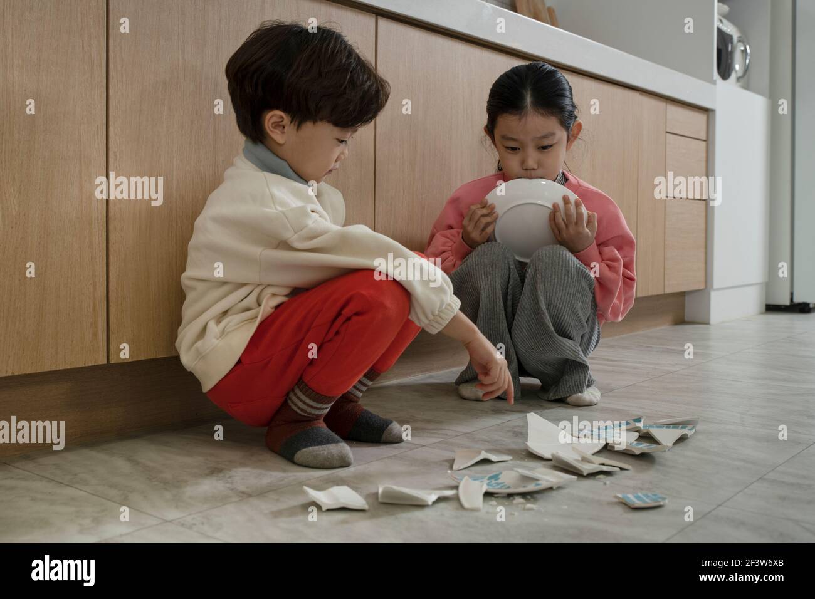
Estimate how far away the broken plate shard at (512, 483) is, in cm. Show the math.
Edges: (456, 483), (571, 476)
Physical size ≈ 14.0 cm
Apparent size = sqrt((571 - 456)^2 + (483 - 476)^2) = 115 px
Focal length ≈ 800 px
Distance from the camera = focal length * physical size / apparent size = 800 * 14.0 / 115 = 97.4 cm
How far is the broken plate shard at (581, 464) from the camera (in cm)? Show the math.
Edges: (551, 455), (619, 471)
Physical size ≈ 9.0 cm
Apparent size = sqrt((619 - 551)^2 + (471 - 455)^2) = 70 px
Distance from the camera = focal length * physical size / apparent size = 800 * 9.0 / 70 = 102.9 cm
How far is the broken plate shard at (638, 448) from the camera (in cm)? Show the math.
Edges: (609, 450), (665, 445)
Physical size ≈ 7.7 cm
Apparent size = sqrt((665 - 609)^2 + (450 - 445)^2) = 56 px
Distance from the camera = focal length * physical size / apparent size = 800 * 7.7 / 56 = 110.0 cm
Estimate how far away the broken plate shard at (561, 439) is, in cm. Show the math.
Edges: (526, 414), (603, 446)
Physical size ≈ 12.2 cm
Apparent size = sqrt((603 - 526)^2 + (446 - 414)^2) = 83 px
Distance from the camera = focal length * physical size / apparent size = 800 * 12.2 / 83 = 117.6 cm
